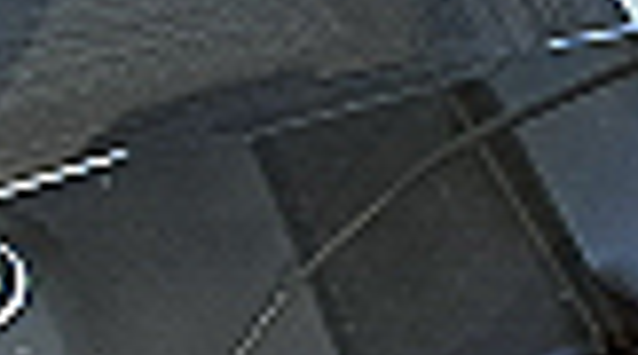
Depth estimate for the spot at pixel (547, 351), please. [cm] 46.9
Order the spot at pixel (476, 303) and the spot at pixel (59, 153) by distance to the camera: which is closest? spot at pixel (476, 303)
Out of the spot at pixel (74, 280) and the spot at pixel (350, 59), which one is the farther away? spot at pixel (350, 59)
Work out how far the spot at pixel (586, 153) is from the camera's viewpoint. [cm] 52.3
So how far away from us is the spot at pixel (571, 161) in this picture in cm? 51.8
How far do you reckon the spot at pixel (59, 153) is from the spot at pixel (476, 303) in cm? 43.9
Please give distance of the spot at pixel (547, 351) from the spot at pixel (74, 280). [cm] 30.5
